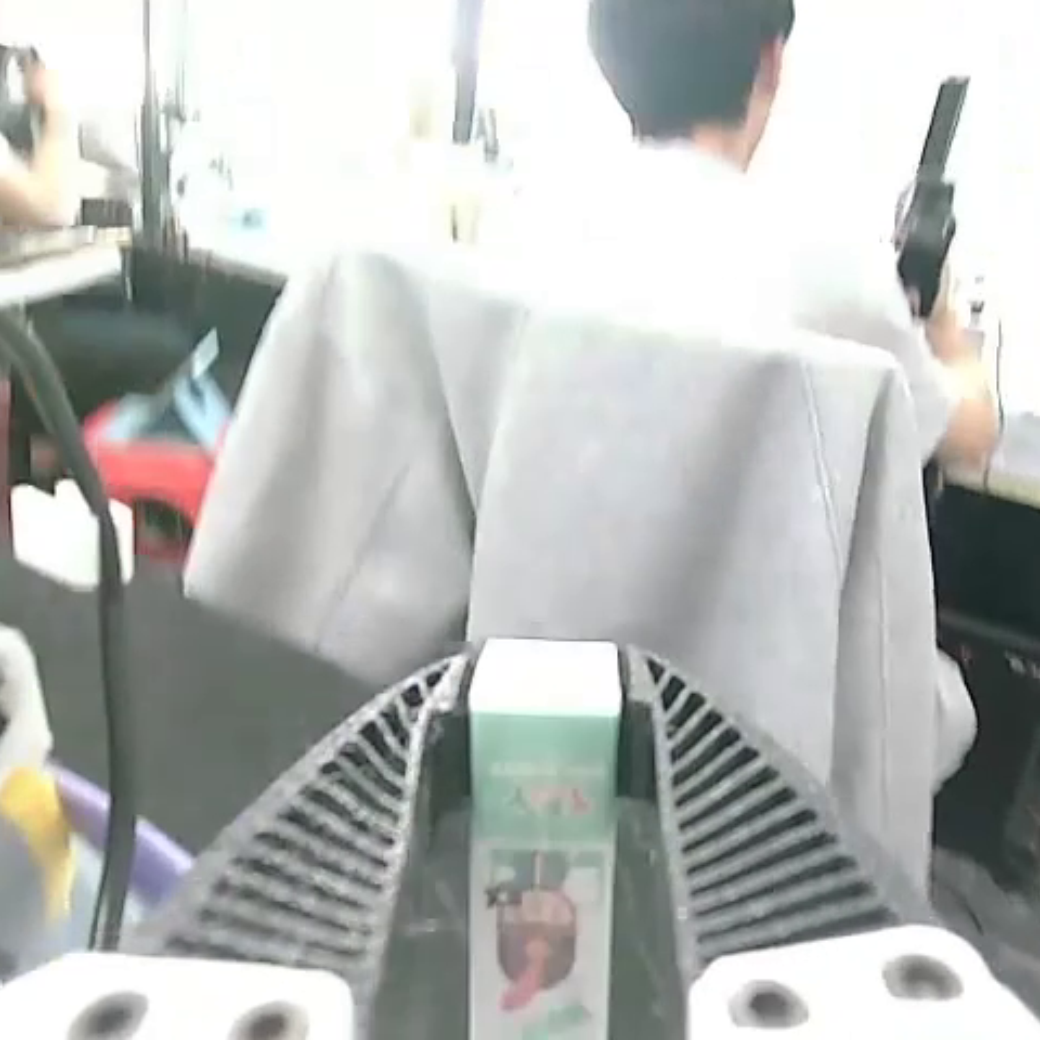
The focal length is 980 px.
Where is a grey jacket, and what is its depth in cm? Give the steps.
Pixel: (460, 460)
Opposite edges: (250, 378), (935, 630)
Size in pixels = sqrt((935 - 250)**2 + (630 - 378)**2) = 730 px
Actual size ~ 60.4 cm
Distance from the camera = focal length * actual size / size in pixels = 980 * 60.4 / 730 = 81.1 cm
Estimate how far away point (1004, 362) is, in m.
2.156
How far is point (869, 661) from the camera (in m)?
0.750
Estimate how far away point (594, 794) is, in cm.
12.8
